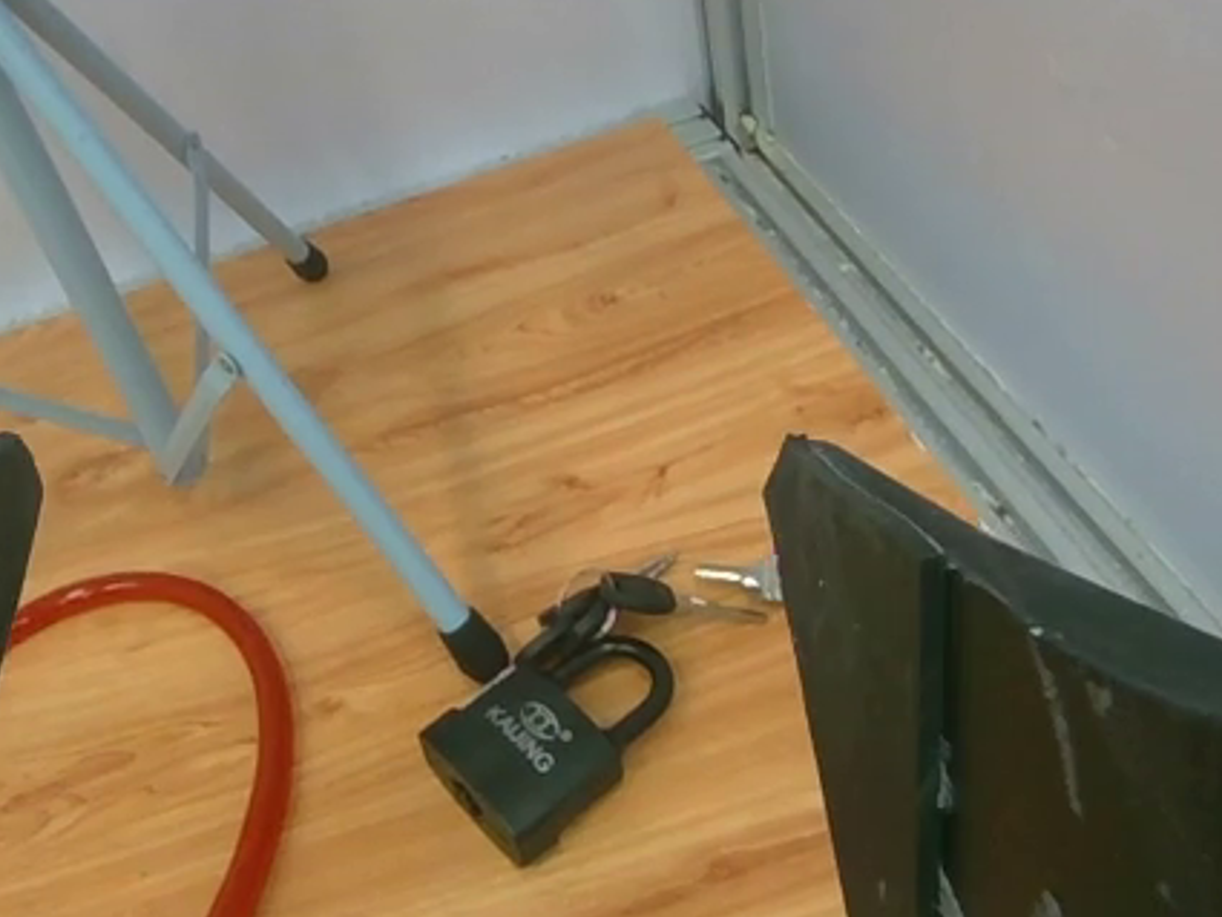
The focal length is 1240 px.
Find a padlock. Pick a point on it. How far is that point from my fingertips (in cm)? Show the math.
Where the fingertips would meet: pixel (386, 467), depth ≈ 14.9 cm
Padlock: pixel (521, 754), depth ≈ 41.2 cm
Ahead = object depth - fingertip depth = 41.2 - 14.9 = 26.3 cm
Right of the fingertips ≈ 3.5 cm
Down from the fingertips ≈ 12.8 cm
Total distance = sqrt(ahead^2 + right^2 + down^2) = sqrt(26.3^2 + 3.5^2 + 12.8^2) = 29.5 cm
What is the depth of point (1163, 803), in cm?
6.5
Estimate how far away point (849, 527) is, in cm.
11.7
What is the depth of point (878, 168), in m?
0.620
